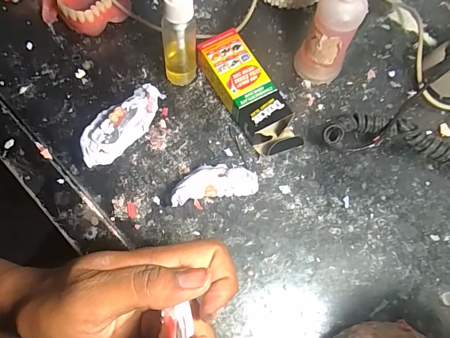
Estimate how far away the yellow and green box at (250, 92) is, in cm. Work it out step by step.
Endpoints: (211, 37), (286, 151)
Physical size ≈ 12.2 cm
Size in the image = √((286 − 211)² + (151 − 37)²) = 136 px
Focal length ≈ 350 px
Distance from the camera = focal length × physical size ÷ size in the image = 350 × 12.2 ÷ 136 = 31.4 cm
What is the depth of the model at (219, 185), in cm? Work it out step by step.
Endpoints: (171, 191), (258, 178)
Physical size ≈ 7.3 cm
Size in the image = √((258 − 171)² + (191 − 178)²) = 88 px
Distance from the camera = focal length × physical size ÷ size in the image = 350 × 7.3 ÷ 88 = 29.0 cm
